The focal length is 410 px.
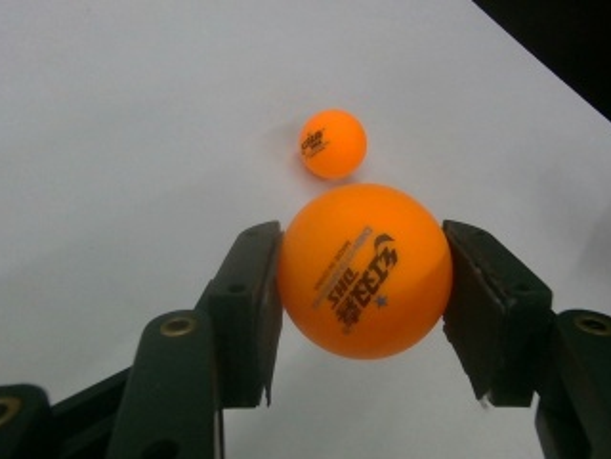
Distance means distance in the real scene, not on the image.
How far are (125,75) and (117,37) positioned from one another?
0.109 ft

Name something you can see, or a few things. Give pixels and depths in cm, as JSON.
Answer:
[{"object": "printed ball", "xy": [365, 268], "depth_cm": 6.9}]

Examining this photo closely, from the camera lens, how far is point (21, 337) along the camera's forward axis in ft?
0.527

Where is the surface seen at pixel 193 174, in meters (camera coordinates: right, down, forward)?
(-0.060, -0.029, 0.225)

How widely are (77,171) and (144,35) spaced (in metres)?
0.115

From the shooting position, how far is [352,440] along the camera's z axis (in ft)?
0.594

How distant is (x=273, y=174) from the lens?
243 millimetres

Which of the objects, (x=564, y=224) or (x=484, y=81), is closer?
(x=564, y=224)

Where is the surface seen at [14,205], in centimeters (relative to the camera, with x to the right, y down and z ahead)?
(-12.8, -1.0, 18.5)

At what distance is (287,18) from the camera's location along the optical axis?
329 millimetres

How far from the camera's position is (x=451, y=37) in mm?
407

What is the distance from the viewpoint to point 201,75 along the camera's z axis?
0.869ft

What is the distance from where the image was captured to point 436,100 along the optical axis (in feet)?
1.117

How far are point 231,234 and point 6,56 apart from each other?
0.154 m

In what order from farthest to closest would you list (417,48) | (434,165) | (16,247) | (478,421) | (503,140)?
(417,48) > (503,140) > (434,165) > (478,421) > (16,247)

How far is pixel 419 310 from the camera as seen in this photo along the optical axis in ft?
0.239

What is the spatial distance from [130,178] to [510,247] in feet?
0.798

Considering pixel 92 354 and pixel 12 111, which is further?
pixel 12 111
